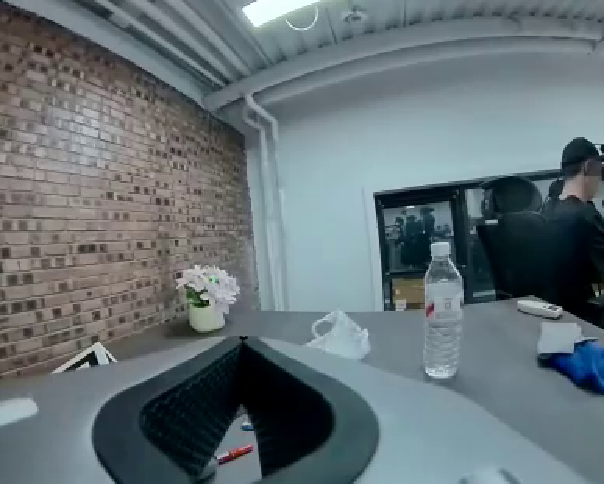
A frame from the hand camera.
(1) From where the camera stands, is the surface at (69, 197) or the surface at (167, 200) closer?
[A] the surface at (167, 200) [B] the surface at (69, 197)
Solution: [B]
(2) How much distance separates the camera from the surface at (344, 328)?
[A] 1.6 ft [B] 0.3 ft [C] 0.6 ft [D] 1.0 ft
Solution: [A]
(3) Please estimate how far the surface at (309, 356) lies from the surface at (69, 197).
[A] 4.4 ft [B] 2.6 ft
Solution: [A]
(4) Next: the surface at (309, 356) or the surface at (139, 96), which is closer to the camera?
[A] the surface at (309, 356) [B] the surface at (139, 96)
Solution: [A]
